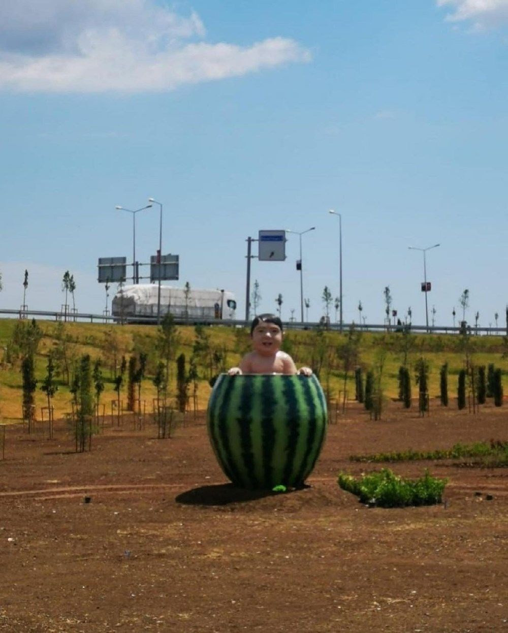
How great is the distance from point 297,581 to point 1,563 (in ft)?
8.76

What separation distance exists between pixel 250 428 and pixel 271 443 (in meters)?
0.29

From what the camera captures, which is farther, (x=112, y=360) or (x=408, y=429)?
(x=112, y=360)

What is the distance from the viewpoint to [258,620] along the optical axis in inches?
316

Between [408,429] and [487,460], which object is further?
[408,429]

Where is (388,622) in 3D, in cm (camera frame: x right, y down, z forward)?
(87, 199, 791)

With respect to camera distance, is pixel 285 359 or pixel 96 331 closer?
pixel 285 359

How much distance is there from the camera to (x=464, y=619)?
25.9 ft

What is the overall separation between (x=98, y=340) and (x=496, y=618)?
45.5 meters

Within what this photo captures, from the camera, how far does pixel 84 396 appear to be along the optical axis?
23734mm

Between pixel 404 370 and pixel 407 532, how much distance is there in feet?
92.6

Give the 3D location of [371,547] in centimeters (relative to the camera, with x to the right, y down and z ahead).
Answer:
(103, 201, 1059)

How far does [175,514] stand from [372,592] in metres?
4.43

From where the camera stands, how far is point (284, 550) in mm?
10578

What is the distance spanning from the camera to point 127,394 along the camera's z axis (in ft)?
128

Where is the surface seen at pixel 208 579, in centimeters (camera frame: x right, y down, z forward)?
(-35, 203, 936)

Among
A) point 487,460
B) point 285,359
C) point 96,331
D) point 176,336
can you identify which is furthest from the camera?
point 96,331

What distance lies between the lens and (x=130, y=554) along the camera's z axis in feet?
34.5

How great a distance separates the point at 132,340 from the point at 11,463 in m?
33.1

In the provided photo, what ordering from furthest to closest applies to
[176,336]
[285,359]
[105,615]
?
[176,336] > [285,359] > [105,615]

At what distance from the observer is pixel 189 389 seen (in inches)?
1561

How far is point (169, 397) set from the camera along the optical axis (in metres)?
38.3

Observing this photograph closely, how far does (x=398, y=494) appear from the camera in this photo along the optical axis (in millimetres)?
13039
